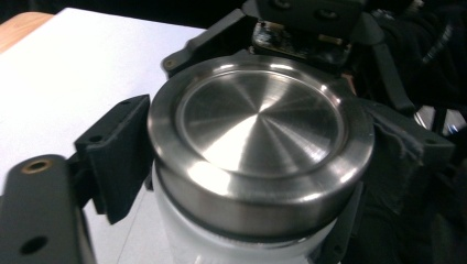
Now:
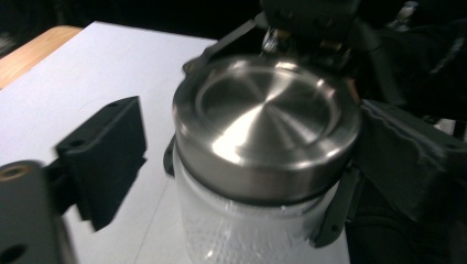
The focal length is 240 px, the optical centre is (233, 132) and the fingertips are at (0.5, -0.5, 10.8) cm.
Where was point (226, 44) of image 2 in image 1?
[211, 36]
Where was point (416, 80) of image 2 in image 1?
[408, 71]
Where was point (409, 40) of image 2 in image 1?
[401, 29]
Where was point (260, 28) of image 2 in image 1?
[250, 18]
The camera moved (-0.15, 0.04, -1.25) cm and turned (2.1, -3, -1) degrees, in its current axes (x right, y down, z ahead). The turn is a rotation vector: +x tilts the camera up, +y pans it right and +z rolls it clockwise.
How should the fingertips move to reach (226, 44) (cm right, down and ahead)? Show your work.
Match in image 1: (211, 36)
Lens distortion: small
With the camera's turn undone = (211, 36) rotated by (-2.1, 3, 1) degrees = (225, 46)
Parallax in y = 46 - 44 = 2 px, too small to triangulate
Depth ≈ 14.5 cm
Right of the camera = (x - centre x) × depth / focal length = (226 - 233) × 14.5 / 240 = -0.4 cm
Down from the camera = (y - centre y) × depth / focal length = (44 - 132) × 14.5 / 240 = -5.3 cm
Offset = (right, down, depth) - fingertips = (-0.4, -5.3, 14.5) - (0.5, -0.5, 10.8) = (-0.9, -4.8, 3.7) cm
Would closing now pinch that exact spot? no
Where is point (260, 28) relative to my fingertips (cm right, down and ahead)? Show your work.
Match in image 1: (250, 18)
Lens distortion: small
With the camera's turn undone = (250, 18) rotated by (-2.1, 3, 1) degrees = (264, 28)
Parallax in x = 264 - 260 = 4 px, too small to triangulate
Depth ≈ 14.3 cm
Right of the camera = (x - centre x) × depth / focal length = (260 - 233) × 14.3 / 240 = 1.6 cm
Down from the camera = (y - centre y) × depth / focal length = (28 - 132) × 14.3 / 240 = -6.2 cm
Offset = (right, down, depth) - fingertips = (1.6, -6.2, 14.3) - (0.5, -0.5, 10.8) = (1.1, -5.7, 3.5) cm
Would closing now pinch that exact spot? no
